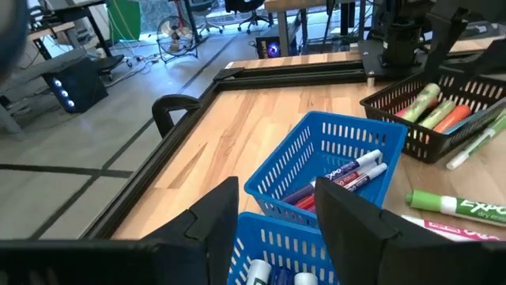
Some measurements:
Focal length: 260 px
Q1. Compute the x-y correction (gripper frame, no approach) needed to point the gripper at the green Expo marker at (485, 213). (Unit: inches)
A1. It's 7.6 inches right and 3.0 inches down in the gripper's frame.

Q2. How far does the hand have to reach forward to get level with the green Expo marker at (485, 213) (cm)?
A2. Looks like 9.2 centimeters.

